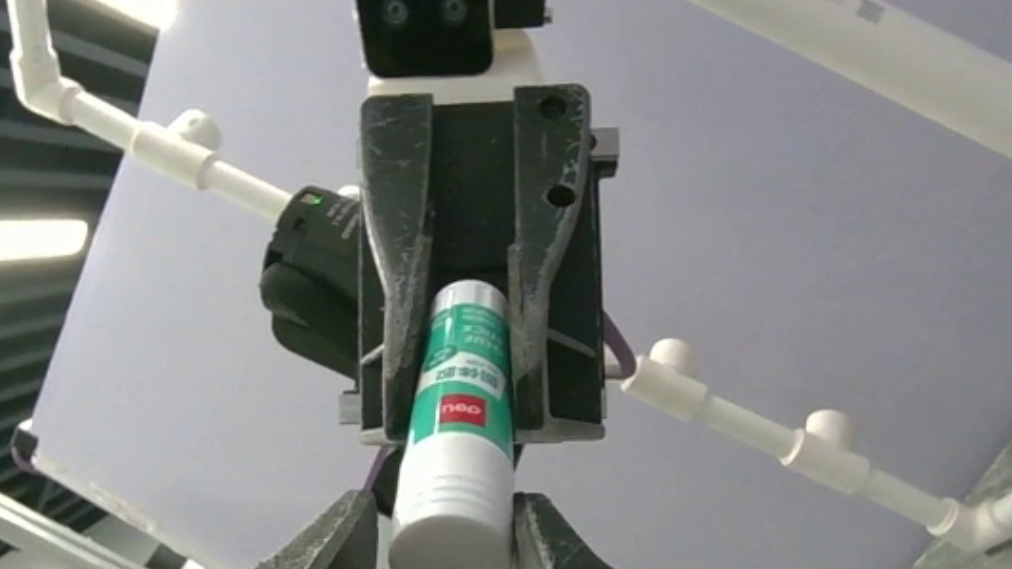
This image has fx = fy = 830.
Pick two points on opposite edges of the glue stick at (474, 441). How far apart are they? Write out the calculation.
Physical span ~ 1.8 cm
Opposite edges: (407, 440), (511, 442)
Apparent span = sqrt((511 - 407)**2 + (442 - 440)**2) = 104 px
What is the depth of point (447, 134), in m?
0.236
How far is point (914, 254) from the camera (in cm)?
70.8
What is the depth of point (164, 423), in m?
0.939
